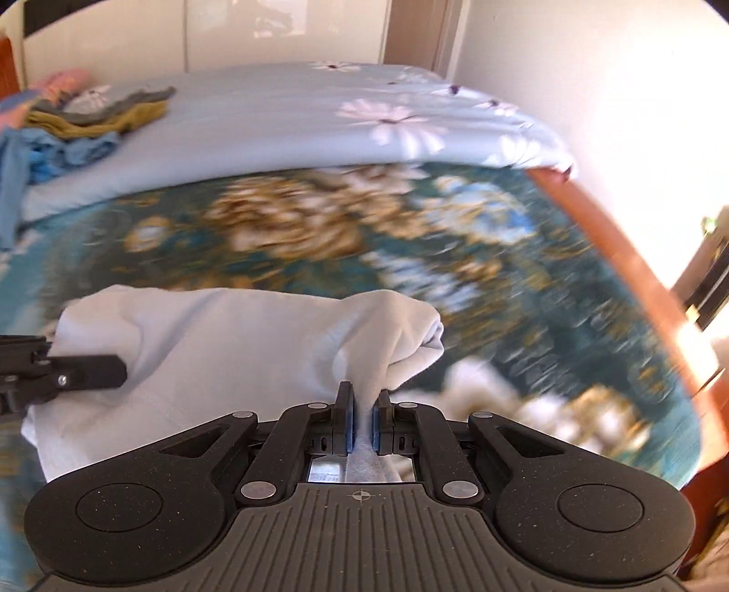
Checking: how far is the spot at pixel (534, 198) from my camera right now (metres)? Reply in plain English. From the viewpoint of this photo, the spot at pixel (534, 198) is 0.542 metres away.
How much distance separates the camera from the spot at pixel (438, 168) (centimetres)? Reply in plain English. From where the picture was taken, the spot at pixel (438, 168) is about 56.4 centimetres away.
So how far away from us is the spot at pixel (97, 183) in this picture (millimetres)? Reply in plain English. Looking through the camera, the spot at pixel (97, 183) is about 414 millimetres away.
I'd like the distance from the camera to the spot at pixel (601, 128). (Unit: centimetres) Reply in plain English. The spot at pixel (601, 128) appears at a camera distance of 132.7 centimetres.
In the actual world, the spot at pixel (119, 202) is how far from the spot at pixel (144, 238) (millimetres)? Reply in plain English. The spot at pixel (119, 202) and the spot at pixel (144, 238) sit about 148 millimetres from each other.
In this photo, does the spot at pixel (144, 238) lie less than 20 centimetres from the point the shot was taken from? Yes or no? No.
